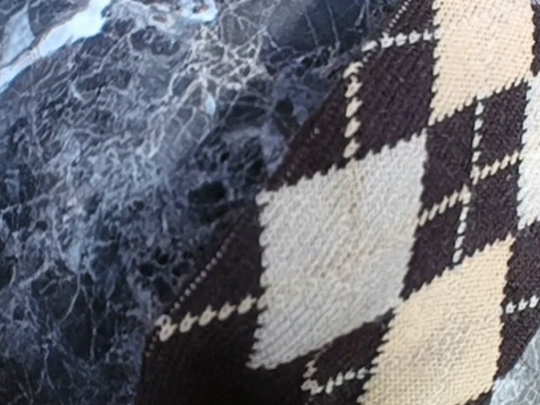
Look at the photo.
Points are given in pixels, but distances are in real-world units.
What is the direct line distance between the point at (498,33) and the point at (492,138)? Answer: 0.023 metres
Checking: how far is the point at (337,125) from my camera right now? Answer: 0.074 metres
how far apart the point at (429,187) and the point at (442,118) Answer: 0.014 metres
